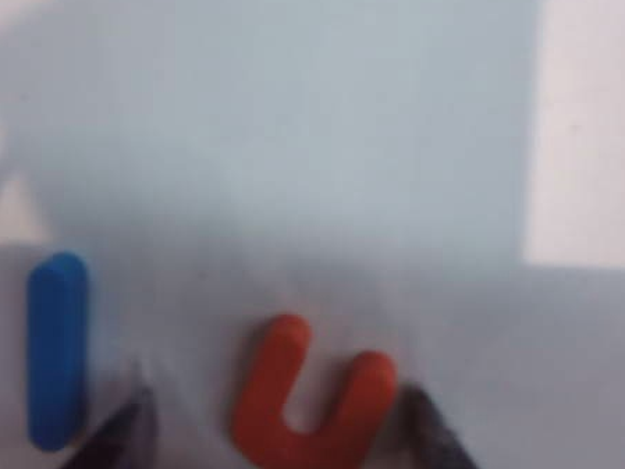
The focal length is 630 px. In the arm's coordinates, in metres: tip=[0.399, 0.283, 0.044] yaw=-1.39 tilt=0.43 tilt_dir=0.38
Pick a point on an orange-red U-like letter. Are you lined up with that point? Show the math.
Orange-red U-like letter: pixel (333, 451)
Going straight down, the gripper lands at: (280, 401)
Offset right in the image ≈ 0.009 m
Offset up in the image ≈ -0.009 m
Image right, in the arm's axes = (cos(yaw), sin(yaw)) = (cos(-1.39), sin(-1.39)) = (0.180, -0.984)
Image up, in the arm's axes = (-sin(yaw), cos(yaw)) = (0.984, 0.180)
Move = offset right * image right + offset up * image up = 0.009 * (0.180, -0.984) + (-0.009) * (0.984, 0.180) = (-0.007, -0.010) m
New position = tip + move = (0.399, 0.283) + (-0.007, -0.010) = (0.392, 0.273) m
Distance to move = sqrt((-0.007)^2 + (-0.010)^2) = 0.012 m
Lined up (within 0.02 m)? 0.012 < 0.02, so yes
